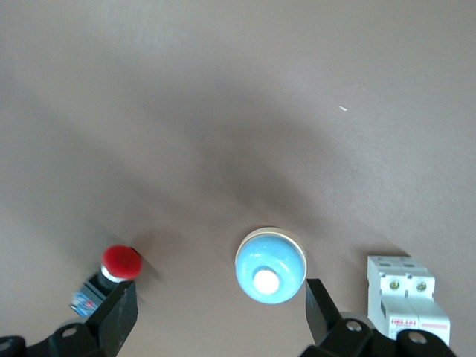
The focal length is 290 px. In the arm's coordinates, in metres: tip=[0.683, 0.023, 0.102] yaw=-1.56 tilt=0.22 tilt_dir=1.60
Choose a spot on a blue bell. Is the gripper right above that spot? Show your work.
Blue bell: at (271, 265)
Going straight down, the gripper lands at: (248, 236)
Gap right in the picture ≈ 0.022 m
Gap up in the picture ≈ -0.014 m
Picture right, in the arm's axes = (cos(yaw), sin(yaw)) = (cos(-1.56), sin(-1.56)) = (0.011, -1.000)
Picture up, in the arm's axes = (-sin(yaw), cos(yaw)) = (1.000, 0.011)
Move = gap right × picture right + gap up × picture up = 0.022 × (0.011, -1.000) + (-0.014) × (1.000, 0.011) = (-0.014, -0.022) m
Target = tip + move = (0.683, 0.023) + (-0.014, -0.022) = (0.669, 0.001) m
Length of the move = √((-0.014)² + (-0.022)²) = 0.026 m
Lined up (within 0.02 m)? 0.026 ≥ 0.02, so no
